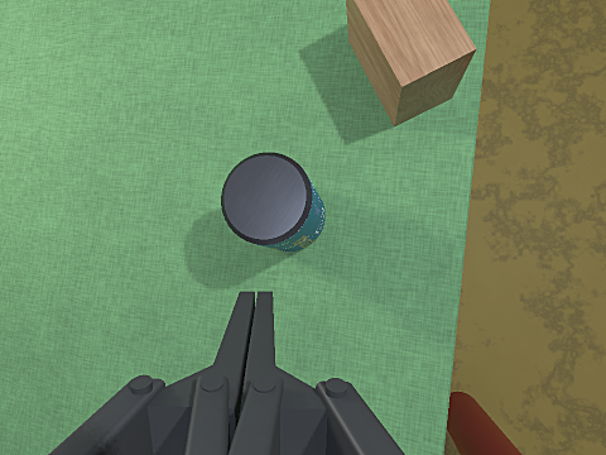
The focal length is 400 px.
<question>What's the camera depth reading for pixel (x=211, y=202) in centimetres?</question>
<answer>43.0 cm</answer>
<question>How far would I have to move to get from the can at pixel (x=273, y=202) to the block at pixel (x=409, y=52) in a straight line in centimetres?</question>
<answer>16.2 cm</answer>
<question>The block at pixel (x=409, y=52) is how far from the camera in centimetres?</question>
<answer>32.3 cm</answer>
